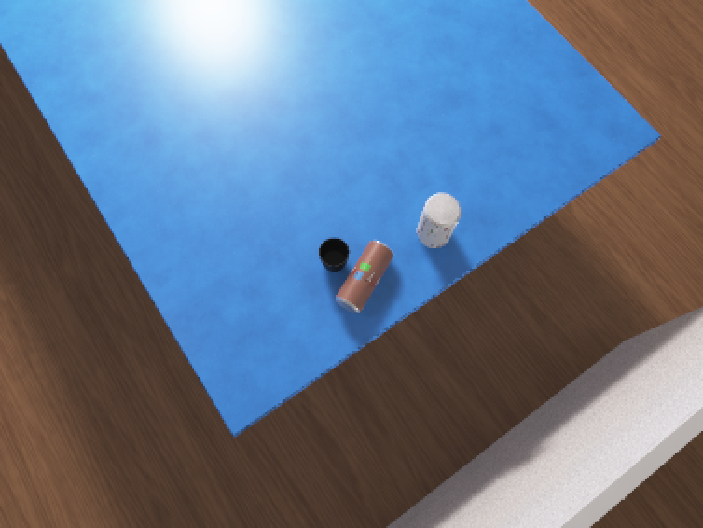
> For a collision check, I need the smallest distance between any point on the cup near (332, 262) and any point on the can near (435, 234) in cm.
14.2
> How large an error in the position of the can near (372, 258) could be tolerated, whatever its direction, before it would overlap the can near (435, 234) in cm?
6.4
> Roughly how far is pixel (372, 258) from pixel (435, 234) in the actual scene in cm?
12.4
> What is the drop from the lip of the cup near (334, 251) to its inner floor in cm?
5.4
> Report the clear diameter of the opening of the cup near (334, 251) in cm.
5.2
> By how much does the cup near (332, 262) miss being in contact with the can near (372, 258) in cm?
1.6
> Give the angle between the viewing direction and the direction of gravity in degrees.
17
